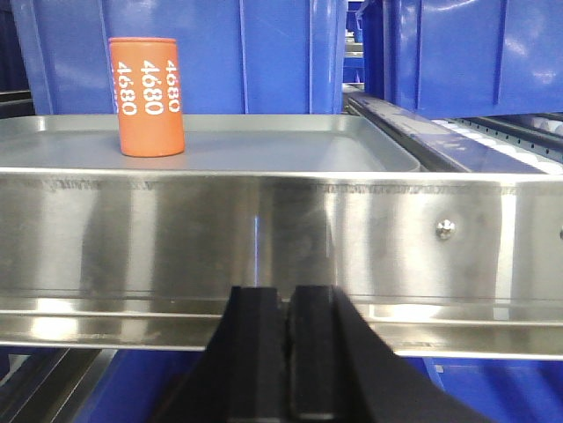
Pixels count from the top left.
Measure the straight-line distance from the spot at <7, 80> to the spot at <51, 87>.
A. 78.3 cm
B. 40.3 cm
B.
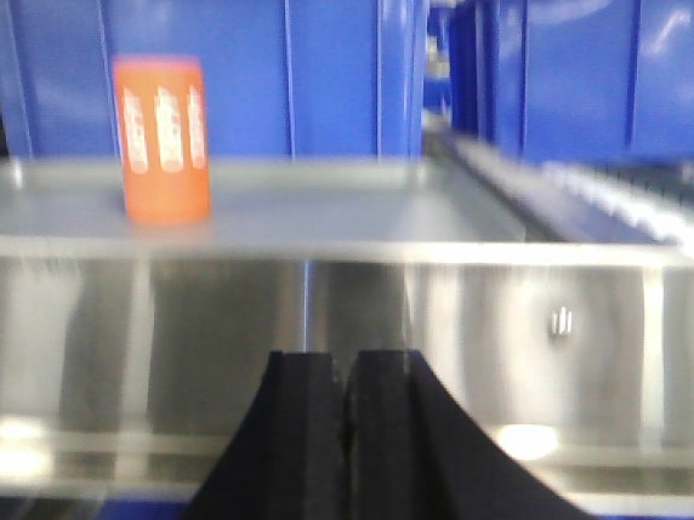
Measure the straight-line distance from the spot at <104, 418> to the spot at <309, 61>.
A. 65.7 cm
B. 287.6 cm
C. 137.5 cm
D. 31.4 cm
D.
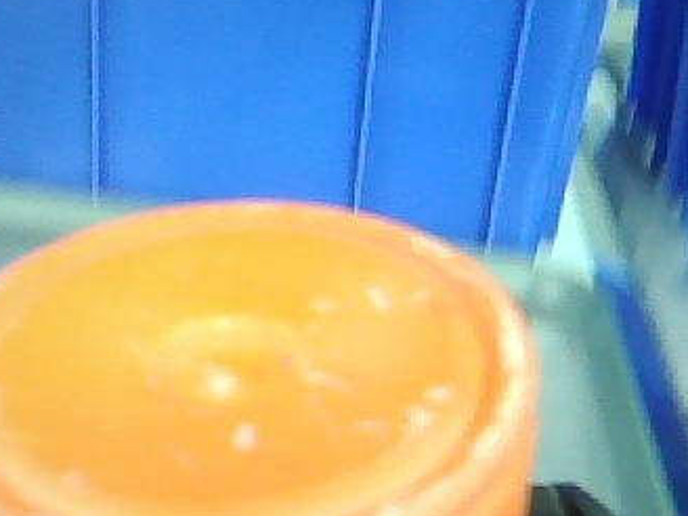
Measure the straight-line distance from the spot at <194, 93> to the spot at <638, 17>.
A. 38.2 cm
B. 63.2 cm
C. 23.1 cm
A.
